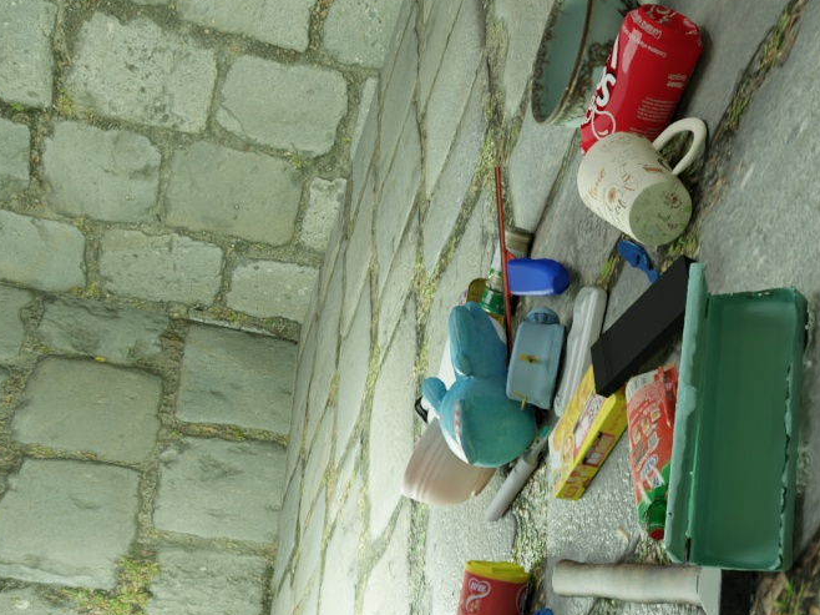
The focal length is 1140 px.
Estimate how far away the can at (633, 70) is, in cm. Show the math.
Edges: (646, 4), (584, 153)
True size across the line of sight: about 14.7 cm
Size in pixels = sqrt((646 - 584)^2 + (153 - 4)^2) = 161 px
Distance = focal length * true size / size in pixels = 1140 * 14.7 / 161 = 104.1 cm
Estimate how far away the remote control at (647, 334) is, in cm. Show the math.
Edges: (691, 260), (598, 394)
True size across the line of sight: about 13.7 cm
Size in pixels = sqrt((691 - 598)^2 + (394 - 260)^2) = 163 px
Distance = focal length * true size / size in pixels = 1140 * 13.7 / 163 = 95.8 cm
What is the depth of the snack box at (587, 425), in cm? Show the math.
Edges: (622, 385), (557, 498)
True size across the line of sight: about 12.1 cm
Size in pixels = sqrt((622 - 557)^2 + (498 - 385)^2) = 130 px
Distance = focal length * true size / size in pixels = 1140 * 12.1 / 130 = 106.1 cm
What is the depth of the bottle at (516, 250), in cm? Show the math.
Edges: (522, 228), (485, 311)
True size across the line of sight: about 11.3 cm
Size in pixels = sqrt((522 - 485)^2 + (311 - 228)^2) = 91 px
Distance = focal length * true size / size in pixels = 1140 * 11.3 / 91 = 141.6 cm
